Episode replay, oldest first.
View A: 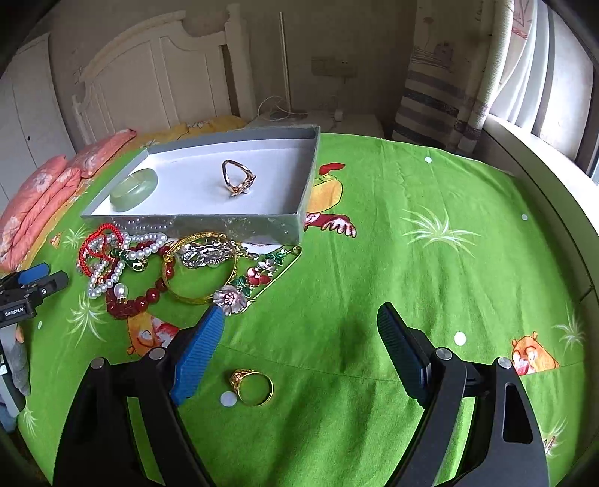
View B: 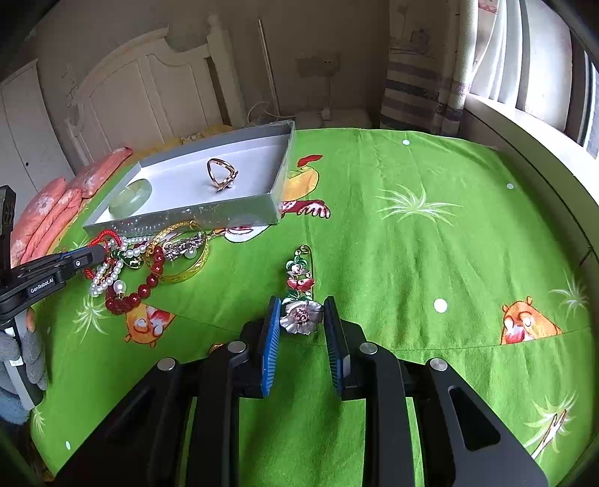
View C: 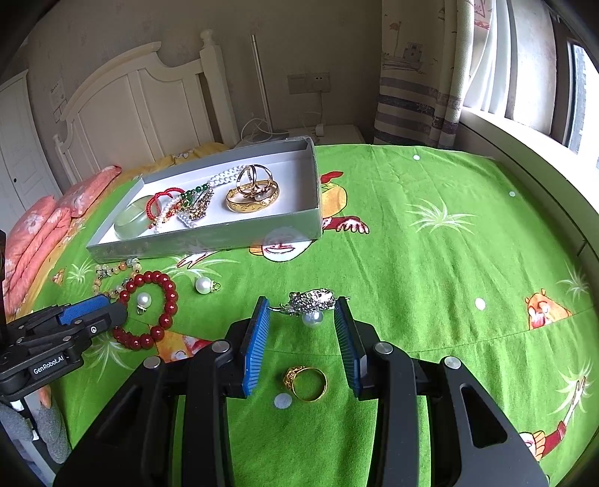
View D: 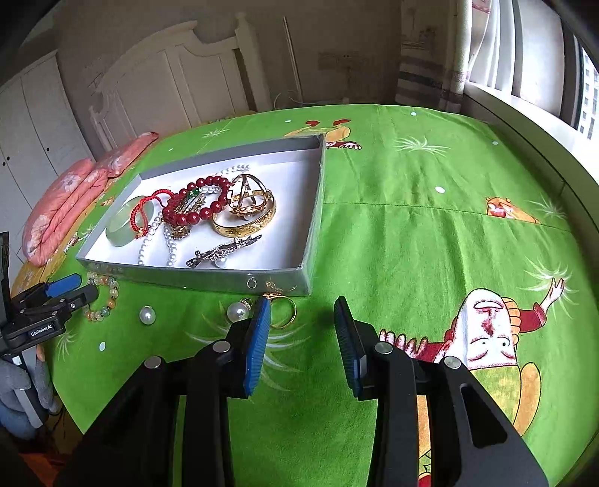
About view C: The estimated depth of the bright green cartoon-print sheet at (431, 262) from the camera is 16.1 cm.
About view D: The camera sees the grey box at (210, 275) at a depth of 13.7 cm.
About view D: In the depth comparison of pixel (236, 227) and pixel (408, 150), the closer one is pixel (236, 227).
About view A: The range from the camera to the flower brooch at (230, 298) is 13.9 cm.
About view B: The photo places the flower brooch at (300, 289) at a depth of 13.8 cm.
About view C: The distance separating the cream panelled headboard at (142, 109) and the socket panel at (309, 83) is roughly 83.3 cm.
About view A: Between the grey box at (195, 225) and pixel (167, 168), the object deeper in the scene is pixel (167, 168).
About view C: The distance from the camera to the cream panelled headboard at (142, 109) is 80.0 cm.
